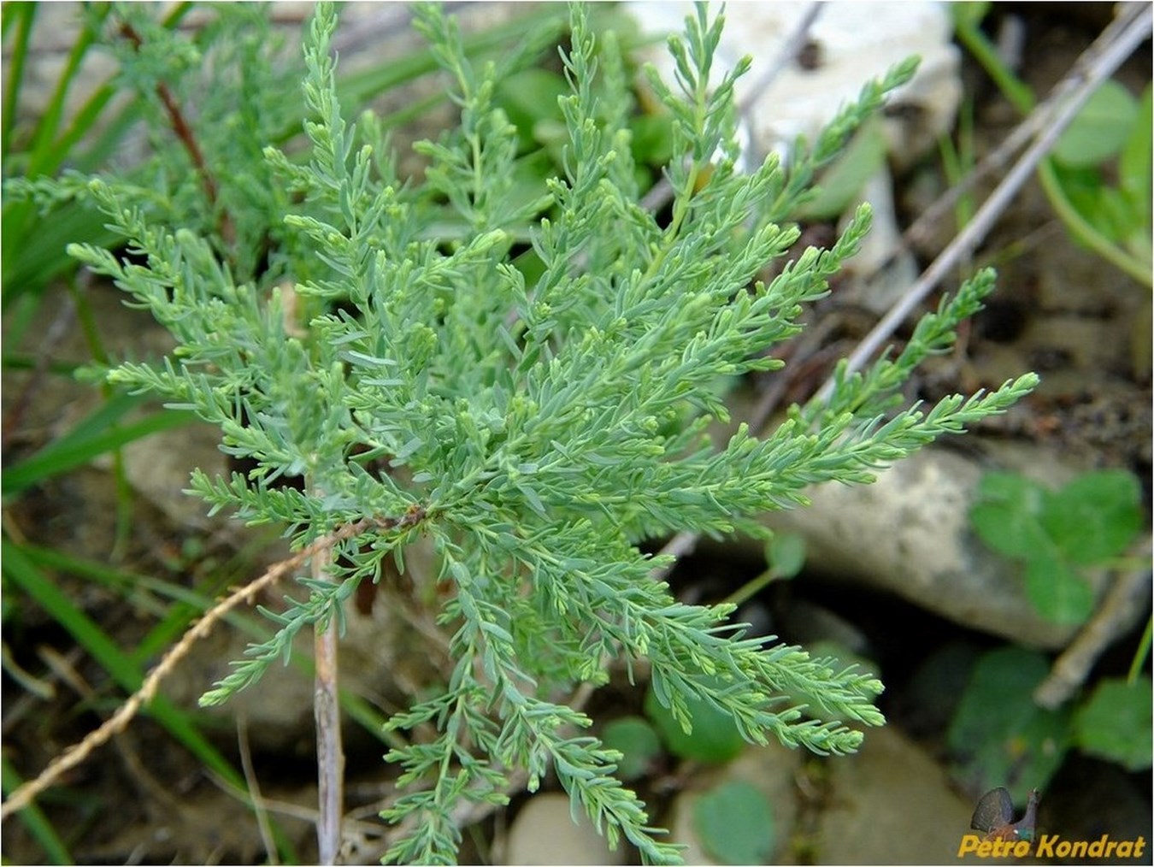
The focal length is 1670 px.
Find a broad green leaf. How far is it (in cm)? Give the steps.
Location: (1008, 725)
Edges: (1006, 648), (1015, 800)
Span in pixels = √((1015 − 1006)² + (800 − 648)²) = 152 px
Real span ≈ 3.2 cm
Depth = focal length × real span ÷ span in pixels = 1670 × 3.2 ÷ 152 = 35.2 cm
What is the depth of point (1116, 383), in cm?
38.0
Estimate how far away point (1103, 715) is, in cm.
33.6
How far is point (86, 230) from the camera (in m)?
0.339
